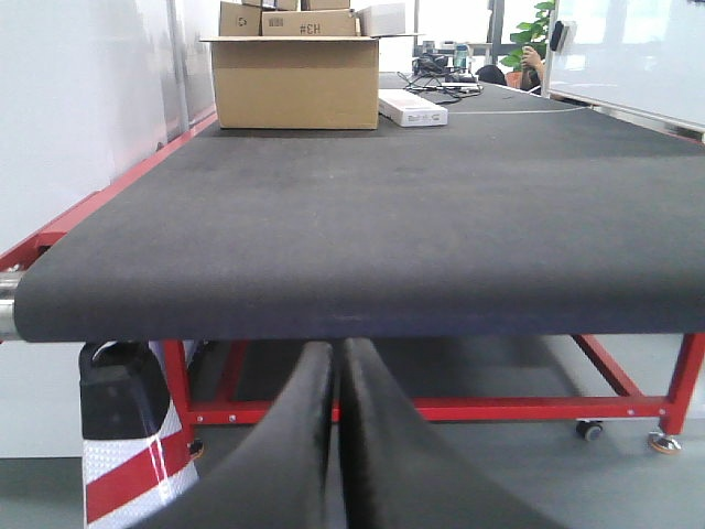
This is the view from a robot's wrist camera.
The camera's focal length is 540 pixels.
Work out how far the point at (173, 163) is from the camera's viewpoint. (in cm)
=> The z-distance from the camera to the point at (173, 163) is 115.1 centimeters.
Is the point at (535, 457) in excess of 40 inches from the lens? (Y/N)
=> Y
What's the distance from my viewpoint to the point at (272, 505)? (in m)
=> The point at (272, 505) is at a depth of 0.061 meters.
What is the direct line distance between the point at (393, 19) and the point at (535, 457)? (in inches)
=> A straight line from the point at (393, 19) to the point at (535, 457) would be 45.9 inches long.
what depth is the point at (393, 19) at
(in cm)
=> In this image, the depth of the point at (393, 19) is roughly 137.7 centimeters.
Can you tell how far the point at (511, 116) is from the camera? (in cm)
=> The point at (511, 116) has a depth from the camera of 176.0 centimeters.
